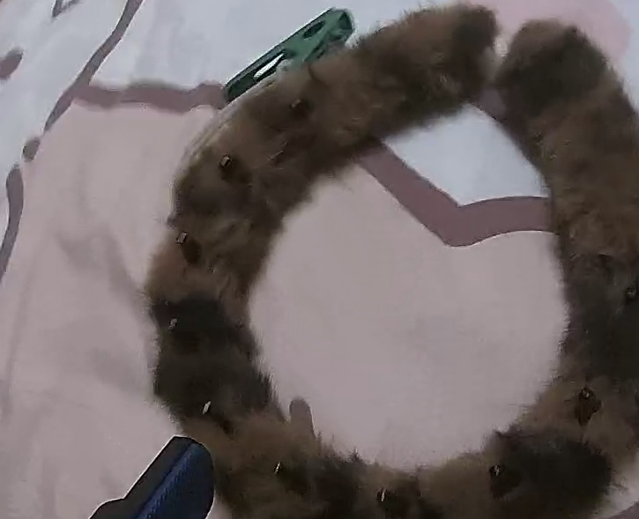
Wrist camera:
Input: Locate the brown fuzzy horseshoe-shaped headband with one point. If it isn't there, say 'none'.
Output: (418, 299)
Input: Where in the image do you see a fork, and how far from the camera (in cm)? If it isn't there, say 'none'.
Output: none
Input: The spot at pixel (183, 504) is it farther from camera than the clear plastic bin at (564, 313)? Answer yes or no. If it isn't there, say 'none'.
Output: none
